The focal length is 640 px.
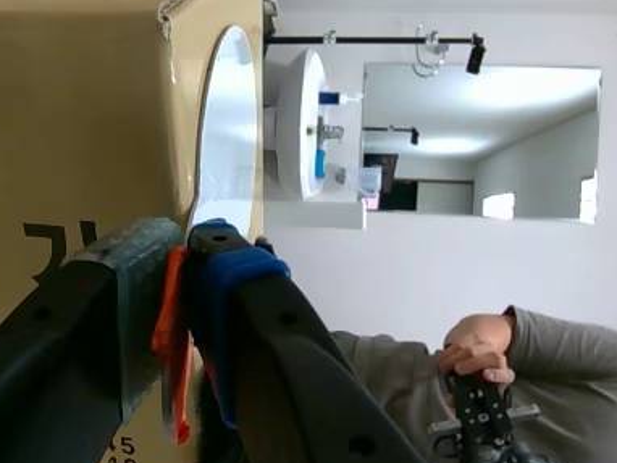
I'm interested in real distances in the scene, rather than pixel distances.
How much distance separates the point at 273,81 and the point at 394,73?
0.505 m

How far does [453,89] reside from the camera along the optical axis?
8.401 ft

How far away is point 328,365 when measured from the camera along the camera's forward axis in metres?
0.080

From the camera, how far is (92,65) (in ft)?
0.331

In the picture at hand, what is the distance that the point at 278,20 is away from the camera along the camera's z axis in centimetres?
247.4

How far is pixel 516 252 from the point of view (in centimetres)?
249.2

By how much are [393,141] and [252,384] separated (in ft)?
8.575

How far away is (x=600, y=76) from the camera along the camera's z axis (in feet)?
8.010

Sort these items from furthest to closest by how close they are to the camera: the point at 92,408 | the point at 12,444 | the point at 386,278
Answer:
the point at 386,278
the point at 92,408
the point at 12,444

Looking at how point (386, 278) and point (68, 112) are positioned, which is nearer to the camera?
point (68, 112)

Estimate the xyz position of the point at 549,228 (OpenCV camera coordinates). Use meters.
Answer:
(0.902, -0.013, 2.478)

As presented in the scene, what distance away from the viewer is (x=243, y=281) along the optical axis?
0.329ft

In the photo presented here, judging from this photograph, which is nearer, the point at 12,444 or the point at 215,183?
the point at 12,444

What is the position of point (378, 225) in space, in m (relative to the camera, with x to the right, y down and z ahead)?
(0.268, -0.026, 2.524)

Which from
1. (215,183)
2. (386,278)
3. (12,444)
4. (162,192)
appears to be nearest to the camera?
(12,444)

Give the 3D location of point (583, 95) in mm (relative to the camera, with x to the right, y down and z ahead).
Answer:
(1041, -518, 2504)

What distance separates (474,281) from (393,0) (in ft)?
3.625

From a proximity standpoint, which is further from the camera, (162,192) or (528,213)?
(528,213)

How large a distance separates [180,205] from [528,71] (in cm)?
256.6

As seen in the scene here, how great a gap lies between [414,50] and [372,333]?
3.635 feet

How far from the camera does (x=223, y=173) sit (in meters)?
0.142

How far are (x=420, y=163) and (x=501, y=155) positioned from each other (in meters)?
0.320

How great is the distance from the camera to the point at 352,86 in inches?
98.65
